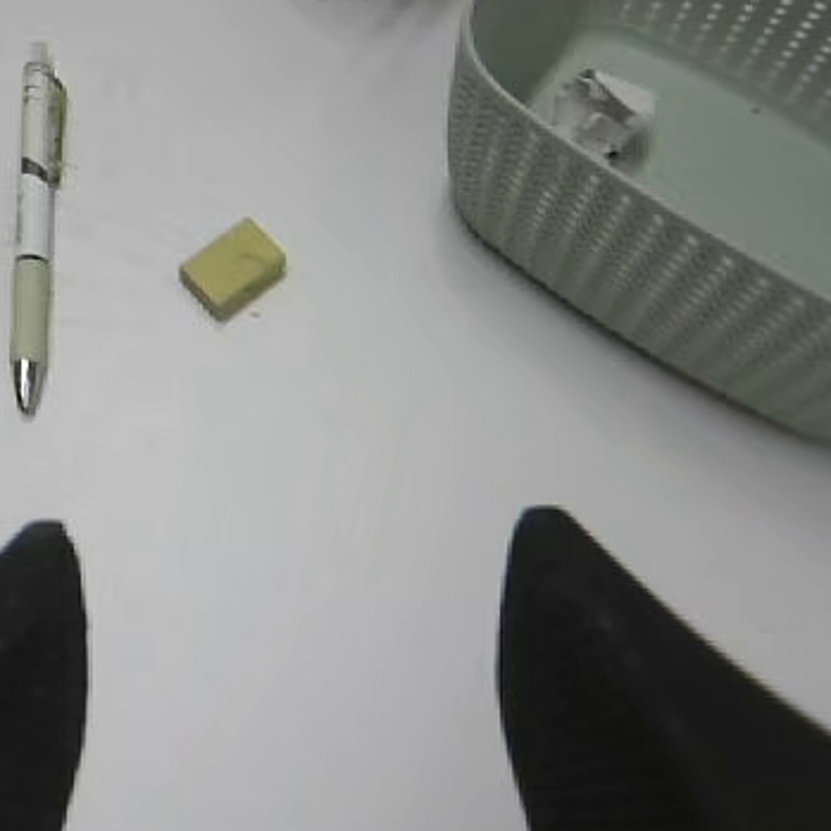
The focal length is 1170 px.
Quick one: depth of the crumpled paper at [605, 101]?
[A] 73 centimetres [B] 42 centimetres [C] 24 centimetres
B
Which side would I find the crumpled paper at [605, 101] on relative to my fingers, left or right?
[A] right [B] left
A
